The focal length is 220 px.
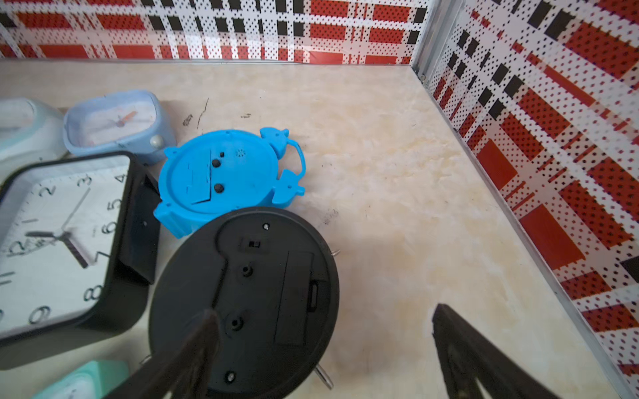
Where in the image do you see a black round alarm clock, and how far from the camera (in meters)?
[249, 286], 0.148 meters

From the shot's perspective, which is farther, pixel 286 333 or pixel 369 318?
pixel 369 318

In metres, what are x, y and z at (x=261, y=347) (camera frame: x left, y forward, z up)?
(0.035, 0.130, -0.082)

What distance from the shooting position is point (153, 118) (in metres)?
0.26

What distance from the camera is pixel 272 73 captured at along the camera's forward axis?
0.40 metres

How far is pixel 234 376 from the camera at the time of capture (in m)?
0.12

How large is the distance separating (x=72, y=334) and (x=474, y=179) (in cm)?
40.2

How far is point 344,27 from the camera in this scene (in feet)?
1.42

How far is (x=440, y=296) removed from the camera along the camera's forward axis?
205 millimetres

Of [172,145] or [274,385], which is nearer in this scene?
[274,385]

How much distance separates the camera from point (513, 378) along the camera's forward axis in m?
0.06

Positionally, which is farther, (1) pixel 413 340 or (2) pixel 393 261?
(2) pixel 393 261

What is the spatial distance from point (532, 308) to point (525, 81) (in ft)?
0.87

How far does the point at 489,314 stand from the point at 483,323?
0.01 meters

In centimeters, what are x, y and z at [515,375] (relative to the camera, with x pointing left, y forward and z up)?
(-5.4, 6.3, -4.7)

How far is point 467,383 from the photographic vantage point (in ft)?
0.26

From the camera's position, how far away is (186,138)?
28.9cm

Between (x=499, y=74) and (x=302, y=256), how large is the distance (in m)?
0.39
